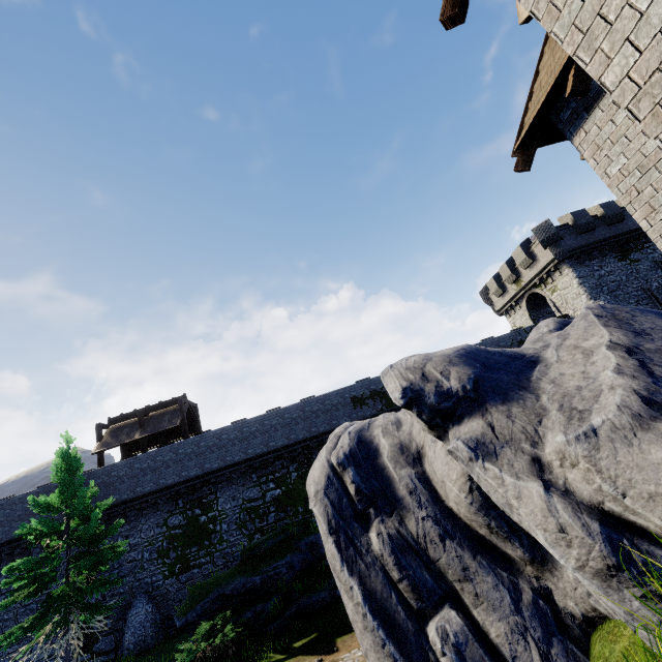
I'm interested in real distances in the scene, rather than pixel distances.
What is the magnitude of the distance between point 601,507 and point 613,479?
0.71ft

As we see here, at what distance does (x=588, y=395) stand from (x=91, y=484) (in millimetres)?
20886

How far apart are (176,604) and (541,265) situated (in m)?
34.7

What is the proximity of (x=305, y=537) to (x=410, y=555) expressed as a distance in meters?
16.3

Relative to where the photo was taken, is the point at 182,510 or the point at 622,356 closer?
the point at 622,356

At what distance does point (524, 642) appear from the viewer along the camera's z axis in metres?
2.74

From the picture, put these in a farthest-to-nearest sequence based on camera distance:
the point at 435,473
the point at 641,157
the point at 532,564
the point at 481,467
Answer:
the point at 641,157
the point at 435,473
the point at 532,564
the point at 481,467

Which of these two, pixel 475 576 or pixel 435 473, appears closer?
pixel 475 576

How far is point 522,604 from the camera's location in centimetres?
289

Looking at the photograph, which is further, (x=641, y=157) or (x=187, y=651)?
(x=187, y=651)

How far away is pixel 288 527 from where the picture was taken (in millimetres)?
18672

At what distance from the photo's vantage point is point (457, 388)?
3.40 meters

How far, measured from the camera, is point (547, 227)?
25094 mm

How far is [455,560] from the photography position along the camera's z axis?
3338 mm

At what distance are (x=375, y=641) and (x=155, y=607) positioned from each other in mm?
23893

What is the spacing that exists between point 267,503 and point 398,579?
68.5 feet

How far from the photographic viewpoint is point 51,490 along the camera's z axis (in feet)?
71.5

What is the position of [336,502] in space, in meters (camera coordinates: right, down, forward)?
(0.07, 2.25, 4.35)

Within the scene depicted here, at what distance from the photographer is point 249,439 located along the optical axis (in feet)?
75.0

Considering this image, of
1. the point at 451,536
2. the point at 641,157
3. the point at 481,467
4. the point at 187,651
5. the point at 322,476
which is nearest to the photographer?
the point at 481,467

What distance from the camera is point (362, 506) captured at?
13.7ft

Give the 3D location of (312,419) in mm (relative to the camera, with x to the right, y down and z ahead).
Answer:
(-1274, 6225, 23297)

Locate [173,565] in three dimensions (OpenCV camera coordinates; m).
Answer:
(-9.81, 14.57, 20.58)
